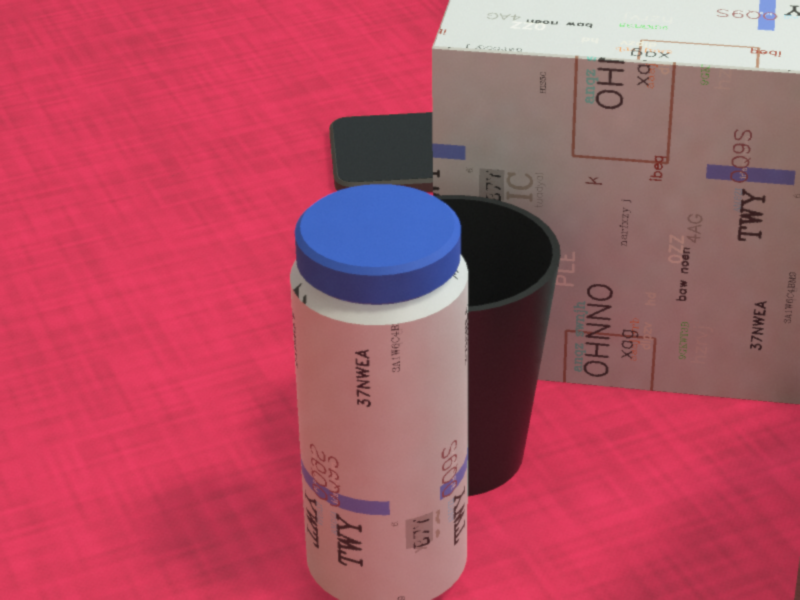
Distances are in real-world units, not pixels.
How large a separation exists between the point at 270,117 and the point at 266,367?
223 mm

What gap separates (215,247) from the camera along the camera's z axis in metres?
0.92

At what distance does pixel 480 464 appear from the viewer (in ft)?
2.49

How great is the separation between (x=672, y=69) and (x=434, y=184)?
0.11m

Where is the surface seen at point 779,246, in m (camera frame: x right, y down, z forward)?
(0.151, -0.021, 0.773)

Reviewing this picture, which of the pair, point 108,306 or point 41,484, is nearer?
point 41,484

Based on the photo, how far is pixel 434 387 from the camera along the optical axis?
25.99 inches

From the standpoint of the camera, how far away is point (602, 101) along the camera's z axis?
75.1 centimetres

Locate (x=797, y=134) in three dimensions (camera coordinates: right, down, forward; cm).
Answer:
(15.2, -6.3, 74.4)

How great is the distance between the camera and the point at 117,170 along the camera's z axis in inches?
38.77

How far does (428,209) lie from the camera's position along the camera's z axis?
658 mm

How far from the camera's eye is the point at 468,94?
760 mm

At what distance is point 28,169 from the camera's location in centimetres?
98.7

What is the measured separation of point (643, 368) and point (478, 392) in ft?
0.37

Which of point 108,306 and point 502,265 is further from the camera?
point 108,306

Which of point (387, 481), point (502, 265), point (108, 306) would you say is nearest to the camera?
point (387, 481)

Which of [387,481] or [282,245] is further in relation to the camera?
[282,245]

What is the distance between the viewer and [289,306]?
2.894ft

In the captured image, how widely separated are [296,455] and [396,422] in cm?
14.0

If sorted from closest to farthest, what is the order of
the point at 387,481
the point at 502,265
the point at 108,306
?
the point at 387,481 < the point at 502,265 < the point at 108,306

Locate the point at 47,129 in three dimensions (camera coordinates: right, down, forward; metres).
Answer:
(-0.185, -0.090, 1.021)

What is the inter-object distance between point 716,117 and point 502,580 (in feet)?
0.64

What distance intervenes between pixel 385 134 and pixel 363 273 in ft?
1.22
